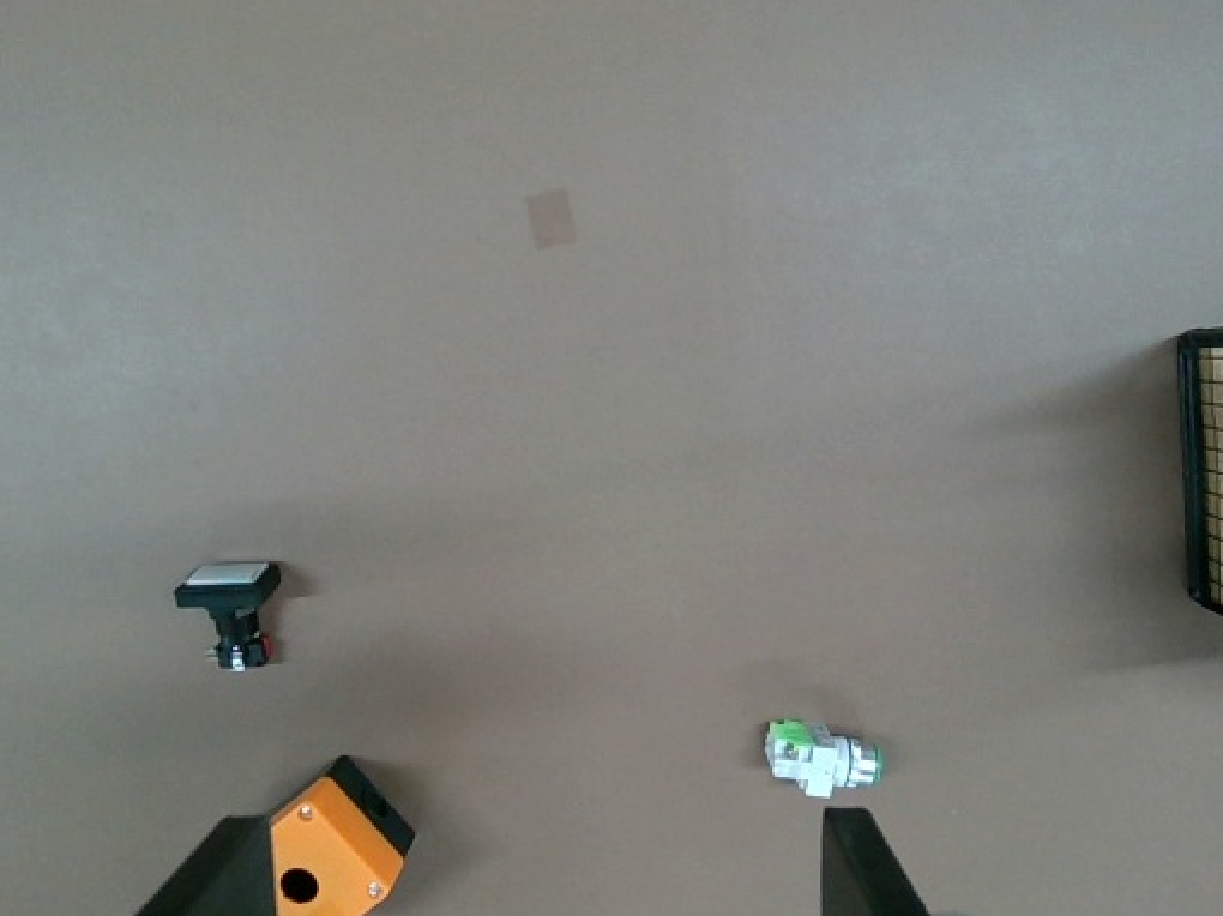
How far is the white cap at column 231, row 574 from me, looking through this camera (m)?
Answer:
0.541 meters
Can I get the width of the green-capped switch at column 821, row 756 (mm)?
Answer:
37 millimeters
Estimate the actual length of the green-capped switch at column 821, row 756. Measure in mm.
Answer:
68 millimeters
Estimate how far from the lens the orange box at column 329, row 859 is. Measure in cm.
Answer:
51.2 centimeters
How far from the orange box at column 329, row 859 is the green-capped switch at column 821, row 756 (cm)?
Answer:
28.1 centimeters
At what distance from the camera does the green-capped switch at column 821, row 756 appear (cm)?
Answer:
52.9 centimeters
